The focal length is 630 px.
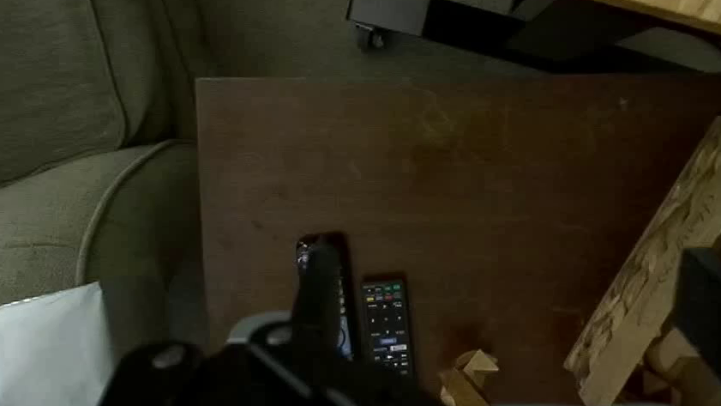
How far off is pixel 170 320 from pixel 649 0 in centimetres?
60.3

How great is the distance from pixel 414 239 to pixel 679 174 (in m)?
0.281

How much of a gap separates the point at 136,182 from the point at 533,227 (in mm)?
456

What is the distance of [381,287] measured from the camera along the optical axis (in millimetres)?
662

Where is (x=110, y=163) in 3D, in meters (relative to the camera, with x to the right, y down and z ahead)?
(-0.297, -0.047, 0.765)

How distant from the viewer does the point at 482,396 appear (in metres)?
0.608

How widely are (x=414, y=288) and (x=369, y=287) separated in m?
0.049

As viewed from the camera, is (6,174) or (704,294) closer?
(704,294)

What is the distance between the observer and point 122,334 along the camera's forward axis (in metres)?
0.604

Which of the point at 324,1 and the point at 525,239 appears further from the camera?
the point at 324,1

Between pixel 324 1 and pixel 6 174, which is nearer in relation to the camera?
pixel 6 174

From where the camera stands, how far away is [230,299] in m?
0.685

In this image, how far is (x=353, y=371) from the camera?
0.098 m

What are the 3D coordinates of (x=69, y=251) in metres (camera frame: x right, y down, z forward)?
(-0.277, 0.046, 0.616)

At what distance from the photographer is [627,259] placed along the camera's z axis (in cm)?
64.3

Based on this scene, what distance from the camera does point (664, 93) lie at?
62.2 cm

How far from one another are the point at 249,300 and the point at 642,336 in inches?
15.41

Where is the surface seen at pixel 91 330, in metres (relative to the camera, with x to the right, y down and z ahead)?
(-0.240, 0.113, 0.578)

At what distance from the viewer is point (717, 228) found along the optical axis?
518 mm

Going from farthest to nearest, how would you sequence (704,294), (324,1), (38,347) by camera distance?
(324,1), (38,347), (704,294)

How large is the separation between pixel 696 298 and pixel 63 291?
0.556m

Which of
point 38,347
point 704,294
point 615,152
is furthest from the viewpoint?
point 615,152

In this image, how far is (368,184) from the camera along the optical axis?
2.155ft
